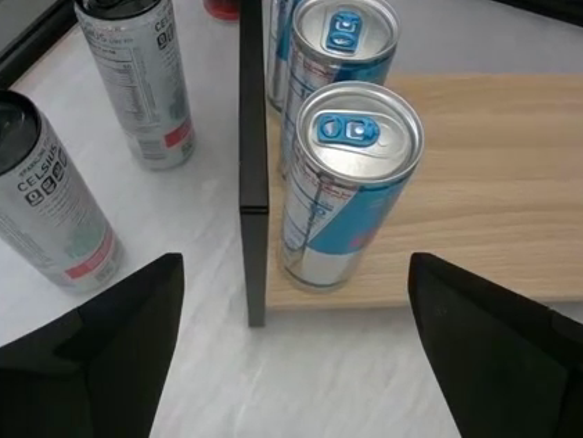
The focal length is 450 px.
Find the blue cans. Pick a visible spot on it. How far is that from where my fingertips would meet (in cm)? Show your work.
Where the fingertips would meet: pixel (293, 270), depth ≈ 11.0 cm
Blue cans: pixel (349, 182), depth ≈ 17.5 cm
Forward = object depth - fingertip depth = 17.5 - 11.0 = 6.5 cm
Right of the fingertips ≈ 2.8 cm
Down from the fingertips ≈ -2.3 cm
Straight-line distance = √(forward² + right² + down²) = √(6.5² + 2.8² + (-2.3)²) = 7.4 cm
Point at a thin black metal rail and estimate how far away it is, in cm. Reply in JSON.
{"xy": [251, 133], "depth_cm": 18.1}
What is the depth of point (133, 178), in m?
0.382
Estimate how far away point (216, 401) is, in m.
0.296
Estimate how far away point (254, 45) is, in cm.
20.7
